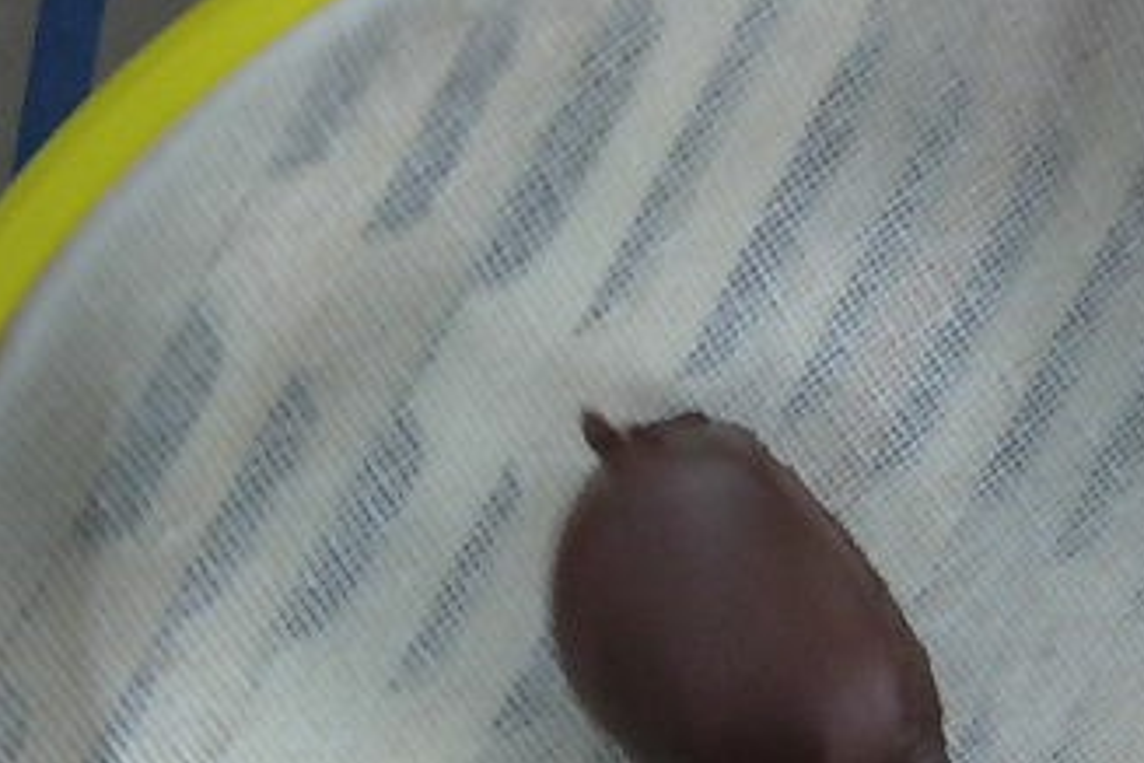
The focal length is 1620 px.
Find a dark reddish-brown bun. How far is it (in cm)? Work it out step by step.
Location: (736, 666)
Endpoints: (617, 745), (910, 630)
Apparent span = sqrt((910 - 617)^2 + (745 - 630)^2) = 315 px
Physical span ≈ 3.6 cm
Depth = focal length * physical span / apparent span = 1620 * 3.6 / 315 = 18.5 cm
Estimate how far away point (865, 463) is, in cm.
20.6
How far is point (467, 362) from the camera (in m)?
0.195
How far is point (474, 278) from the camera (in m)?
0.194
